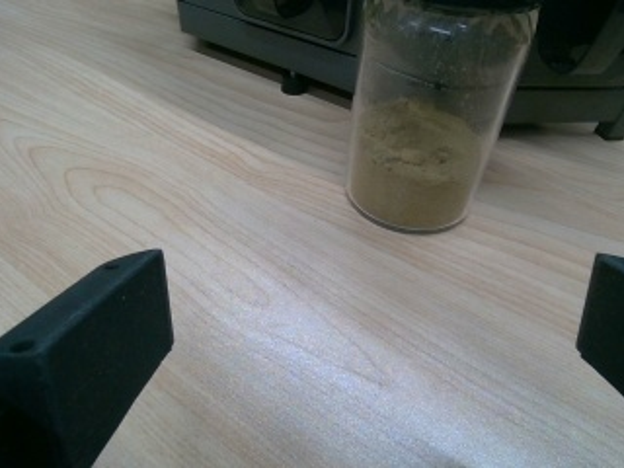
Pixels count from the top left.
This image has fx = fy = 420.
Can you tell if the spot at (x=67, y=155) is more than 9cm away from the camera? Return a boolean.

True

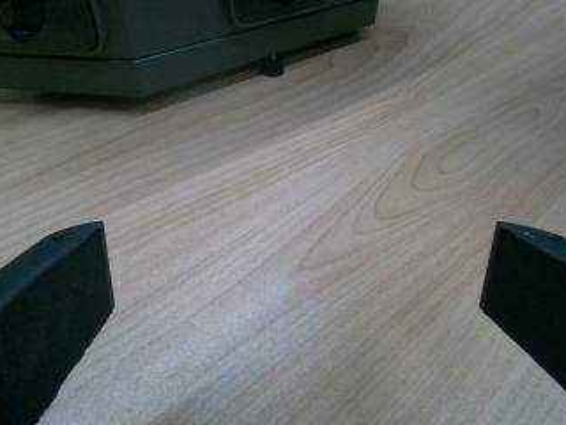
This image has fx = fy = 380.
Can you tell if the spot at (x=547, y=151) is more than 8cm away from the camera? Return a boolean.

True

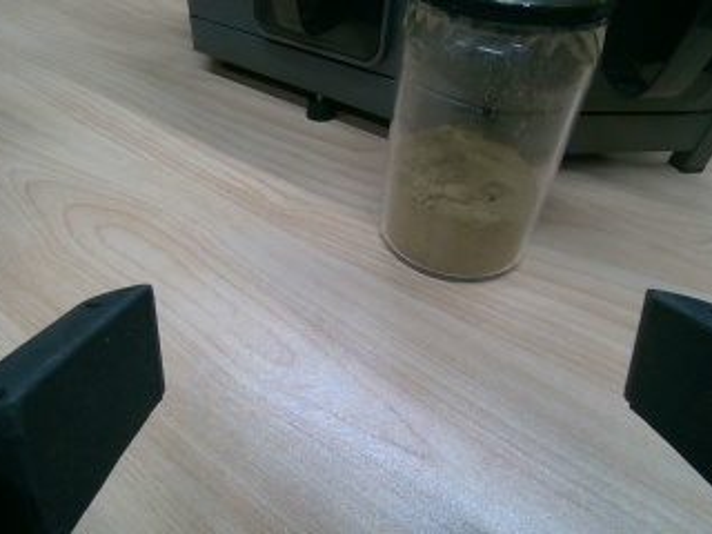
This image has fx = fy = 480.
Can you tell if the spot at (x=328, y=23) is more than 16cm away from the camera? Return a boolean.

True

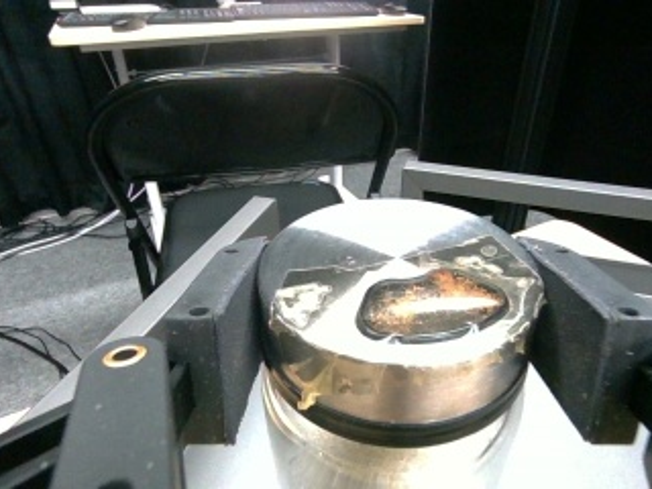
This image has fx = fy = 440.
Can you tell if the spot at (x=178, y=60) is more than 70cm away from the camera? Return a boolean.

True

